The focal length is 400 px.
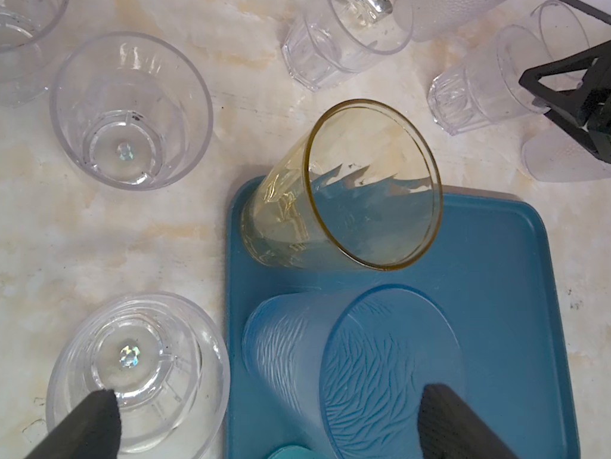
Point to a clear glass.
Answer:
(137, 388)

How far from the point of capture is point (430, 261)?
0.402m

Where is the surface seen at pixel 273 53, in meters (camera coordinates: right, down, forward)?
(-0.030, -0.149, 0.348)

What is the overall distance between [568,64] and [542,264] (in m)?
0.215

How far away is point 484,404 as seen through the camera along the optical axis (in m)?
0.414

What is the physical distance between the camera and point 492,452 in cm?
8.0

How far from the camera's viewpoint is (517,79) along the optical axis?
0.397 metres

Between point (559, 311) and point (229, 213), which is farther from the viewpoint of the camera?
point (559, 311)

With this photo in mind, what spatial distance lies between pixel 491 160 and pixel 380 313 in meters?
0.342

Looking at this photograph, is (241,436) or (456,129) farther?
(456,129)

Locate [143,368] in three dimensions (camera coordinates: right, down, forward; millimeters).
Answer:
(-108, 85, 265)

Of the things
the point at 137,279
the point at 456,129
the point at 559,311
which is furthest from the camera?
the point at 559,311

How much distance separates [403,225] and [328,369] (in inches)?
3.59

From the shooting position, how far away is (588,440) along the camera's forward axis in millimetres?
486

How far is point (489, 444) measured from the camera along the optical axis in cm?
8.2

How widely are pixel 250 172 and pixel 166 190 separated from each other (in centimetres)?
7.0

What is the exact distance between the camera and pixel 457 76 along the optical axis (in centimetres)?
40.6

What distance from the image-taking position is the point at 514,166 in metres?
0.491
